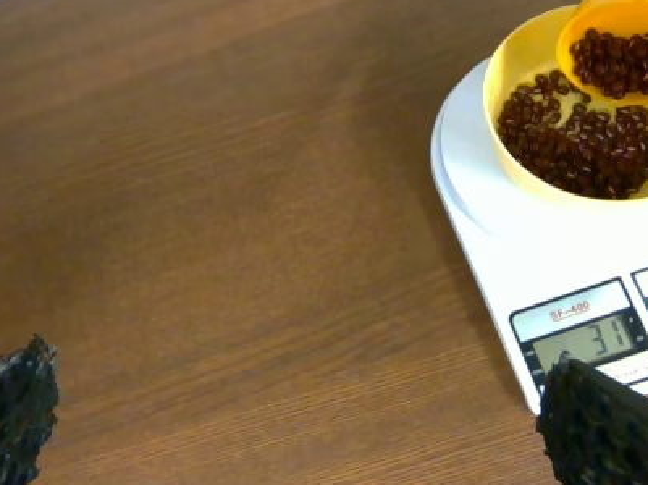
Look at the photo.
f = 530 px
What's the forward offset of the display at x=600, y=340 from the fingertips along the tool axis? About 156 millimetres.
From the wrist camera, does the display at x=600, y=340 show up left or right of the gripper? Right.
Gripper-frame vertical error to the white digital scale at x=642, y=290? 105 millimetres down.
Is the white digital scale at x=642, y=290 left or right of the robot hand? Right.
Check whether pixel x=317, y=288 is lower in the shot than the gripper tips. No.
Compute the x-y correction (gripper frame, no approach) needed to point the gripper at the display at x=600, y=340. 164 millimetres right / 128 millimetres down.
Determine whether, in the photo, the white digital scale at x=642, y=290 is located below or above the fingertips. Above.
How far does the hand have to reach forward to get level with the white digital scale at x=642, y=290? About 171 millimetres.
